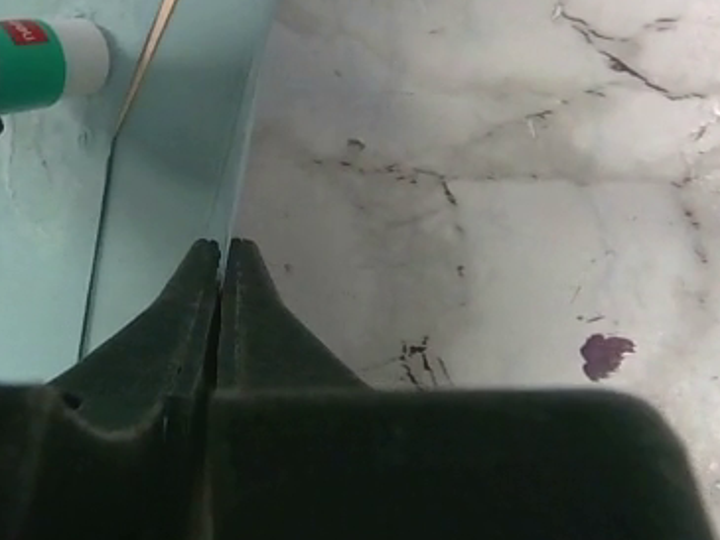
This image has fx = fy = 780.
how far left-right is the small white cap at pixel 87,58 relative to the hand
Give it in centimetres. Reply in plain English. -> The off-center distance of the small white cap at pixel 87,58 from the gripper centerline is 3.1 centimetres left.
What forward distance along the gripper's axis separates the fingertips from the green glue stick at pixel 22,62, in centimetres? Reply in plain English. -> To be level with the green glue stick at pixel 22,62, the gripper must still advance 3.3 centimetres.
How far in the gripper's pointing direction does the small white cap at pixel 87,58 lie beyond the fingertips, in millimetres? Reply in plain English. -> The forward distance from the fingertips along the approach axis to the small white cap at pixel 87,58 is 46 millimetres.
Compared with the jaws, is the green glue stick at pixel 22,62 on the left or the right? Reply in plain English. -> Measured against the claw, the green glue stick at pixel 22,62 lies left.
